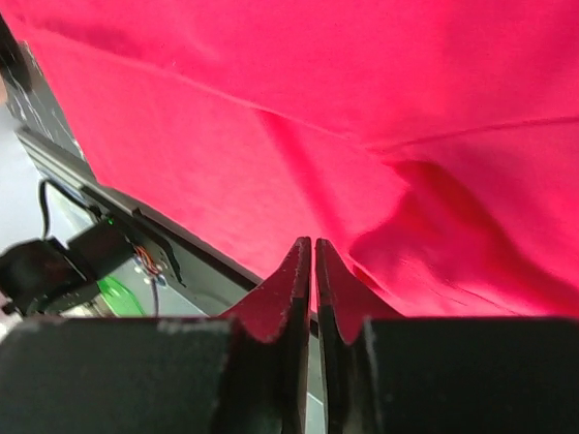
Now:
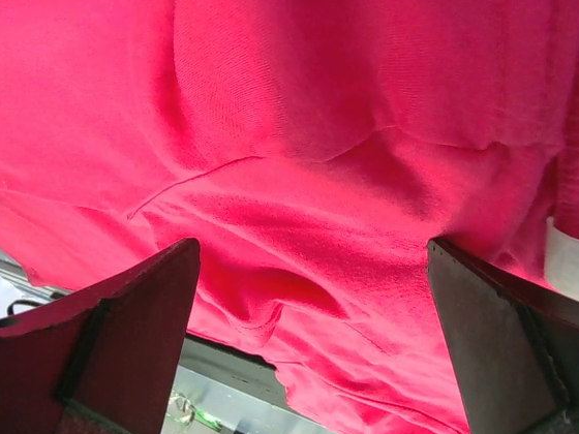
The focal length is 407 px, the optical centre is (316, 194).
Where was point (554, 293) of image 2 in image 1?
on the gripper
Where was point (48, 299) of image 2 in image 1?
[72, 188]
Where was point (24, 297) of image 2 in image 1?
[42, 181]
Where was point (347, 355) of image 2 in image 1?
hidden
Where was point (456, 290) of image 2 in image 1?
on the gripper
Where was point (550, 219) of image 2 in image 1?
out of view
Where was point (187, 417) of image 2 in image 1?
hidden
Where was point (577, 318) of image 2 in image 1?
on the gripper
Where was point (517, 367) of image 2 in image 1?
on the gripper
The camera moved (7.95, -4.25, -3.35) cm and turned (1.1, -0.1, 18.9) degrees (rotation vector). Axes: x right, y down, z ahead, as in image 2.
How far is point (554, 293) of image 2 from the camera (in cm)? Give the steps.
Same point in image 1: it moves with the camera, so can't triangulate
Estimated depth ≈ 9.1 cm
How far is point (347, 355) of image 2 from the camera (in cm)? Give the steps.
Same point in image 1: hidden, so can't triangulate
Estimated depth ≈ 24.4 cm
